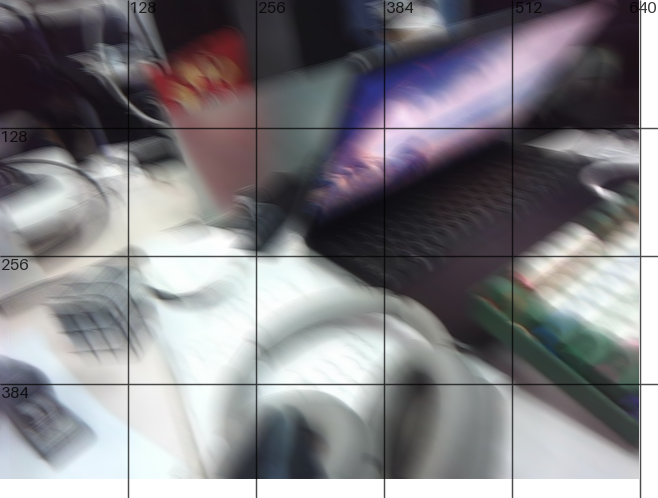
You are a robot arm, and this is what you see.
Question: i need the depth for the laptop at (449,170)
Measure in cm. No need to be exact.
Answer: 60 cm

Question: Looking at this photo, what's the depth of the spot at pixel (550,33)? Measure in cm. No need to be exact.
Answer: 45 cm

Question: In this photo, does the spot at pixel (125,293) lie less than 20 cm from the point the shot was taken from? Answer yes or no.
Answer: No

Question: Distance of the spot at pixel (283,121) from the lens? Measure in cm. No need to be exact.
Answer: 64 cm

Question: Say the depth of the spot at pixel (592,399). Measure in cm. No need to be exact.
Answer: 26 cm

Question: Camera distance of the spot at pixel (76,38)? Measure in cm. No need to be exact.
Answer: 352 cm

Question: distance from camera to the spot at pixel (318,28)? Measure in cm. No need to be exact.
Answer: 71 cm

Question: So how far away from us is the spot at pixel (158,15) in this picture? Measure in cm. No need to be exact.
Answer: 74 cm

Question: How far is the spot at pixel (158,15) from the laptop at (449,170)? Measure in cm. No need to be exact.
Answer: 53 cm

